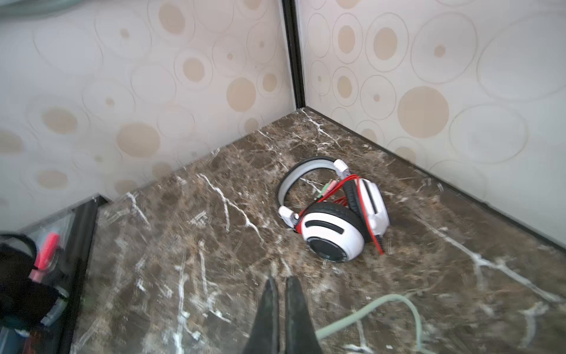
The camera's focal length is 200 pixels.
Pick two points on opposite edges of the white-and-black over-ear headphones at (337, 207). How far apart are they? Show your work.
Actual size ~ 13.4 cm
Opposite edges: (310, 247), (359, 177)
Size in the image = sqrt((359 - 310)**2 + (247 - 177)**2) = 85 px
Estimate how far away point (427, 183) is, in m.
0.414
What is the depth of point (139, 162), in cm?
61.2
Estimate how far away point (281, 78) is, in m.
0.716
